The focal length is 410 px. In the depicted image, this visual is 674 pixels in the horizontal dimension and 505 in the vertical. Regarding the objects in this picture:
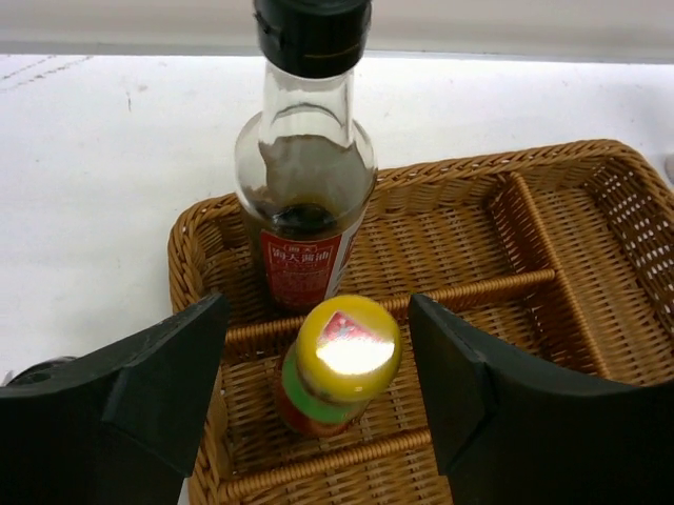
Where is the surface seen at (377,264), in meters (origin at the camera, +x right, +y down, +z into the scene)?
(0.041, 0.005, 0.348)

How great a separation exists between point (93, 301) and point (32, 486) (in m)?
0.30

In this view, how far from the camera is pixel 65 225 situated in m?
0.35

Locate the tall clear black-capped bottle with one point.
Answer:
(306, 169)

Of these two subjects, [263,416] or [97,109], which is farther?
[97,109]

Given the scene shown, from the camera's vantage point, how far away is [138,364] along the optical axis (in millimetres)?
86

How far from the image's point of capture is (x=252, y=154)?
0.550 feet

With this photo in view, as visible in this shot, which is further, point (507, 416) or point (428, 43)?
point (428, 43)

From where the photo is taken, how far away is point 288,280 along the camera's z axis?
9.07 inches

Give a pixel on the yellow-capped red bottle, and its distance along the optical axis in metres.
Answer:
(335, 363), 0.125 metres

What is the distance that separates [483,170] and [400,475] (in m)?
0.24

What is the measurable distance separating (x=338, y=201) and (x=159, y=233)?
234 millimetres

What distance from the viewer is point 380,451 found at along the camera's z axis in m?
0.24

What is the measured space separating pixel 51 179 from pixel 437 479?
1.320ft

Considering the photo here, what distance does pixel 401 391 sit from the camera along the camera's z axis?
0.31m

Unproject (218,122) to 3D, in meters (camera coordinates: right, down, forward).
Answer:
(-0.109, -0.133, 0.401)

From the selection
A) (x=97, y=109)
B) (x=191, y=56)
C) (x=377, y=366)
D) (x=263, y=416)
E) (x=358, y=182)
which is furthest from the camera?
(x=191, y=56)

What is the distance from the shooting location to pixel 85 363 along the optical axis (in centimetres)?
8.5

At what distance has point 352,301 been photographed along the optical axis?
134 mm
